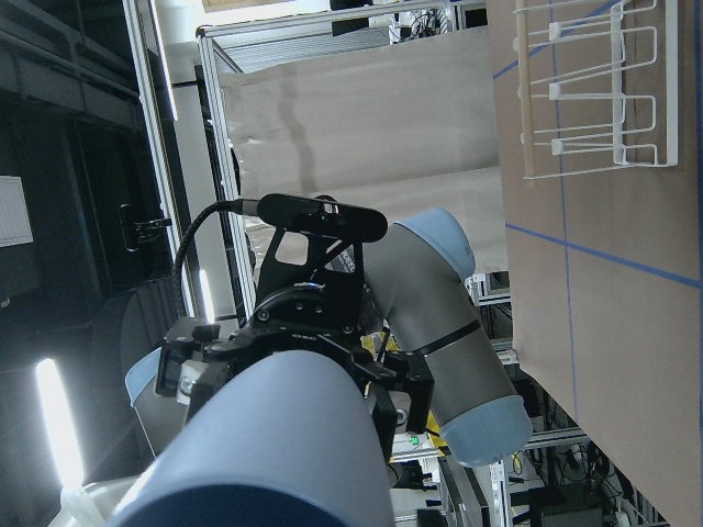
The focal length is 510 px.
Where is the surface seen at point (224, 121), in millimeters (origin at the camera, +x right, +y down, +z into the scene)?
(-484, -535, 1930)

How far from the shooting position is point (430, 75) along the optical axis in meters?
1.904

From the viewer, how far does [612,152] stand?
813 millimetres

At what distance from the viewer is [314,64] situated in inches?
74.71

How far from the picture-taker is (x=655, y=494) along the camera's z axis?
825 mm

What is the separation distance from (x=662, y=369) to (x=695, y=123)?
0.363 meters

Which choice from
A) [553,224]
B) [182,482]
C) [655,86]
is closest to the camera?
[182,482]

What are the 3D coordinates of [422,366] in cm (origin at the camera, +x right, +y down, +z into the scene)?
(3.9, 5.8, 28.0)

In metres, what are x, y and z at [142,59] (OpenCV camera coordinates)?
(-0.545, -0.526, 1.317)

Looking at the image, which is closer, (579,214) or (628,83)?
(628,83)

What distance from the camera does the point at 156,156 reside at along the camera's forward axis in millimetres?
1347

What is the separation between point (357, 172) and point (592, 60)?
1201mm

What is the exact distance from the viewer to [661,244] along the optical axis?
2.353 ft

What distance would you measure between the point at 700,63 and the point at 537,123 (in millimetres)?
520

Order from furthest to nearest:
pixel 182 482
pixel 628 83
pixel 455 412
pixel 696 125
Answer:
pixel 628 83
pixel 696 125
pixel 455 412
pixel 182 482

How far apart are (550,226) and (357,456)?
105.3 centimetres

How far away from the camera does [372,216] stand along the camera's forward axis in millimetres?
336

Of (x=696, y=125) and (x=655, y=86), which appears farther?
(x=655, y=86)

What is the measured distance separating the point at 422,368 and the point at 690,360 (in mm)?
594

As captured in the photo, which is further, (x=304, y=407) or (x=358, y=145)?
(x=358, y=145)

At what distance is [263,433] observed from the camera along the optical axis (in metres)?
0.146

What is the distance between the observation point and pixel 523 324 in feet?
4.553

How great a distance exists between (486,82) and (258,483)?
2.000 meters
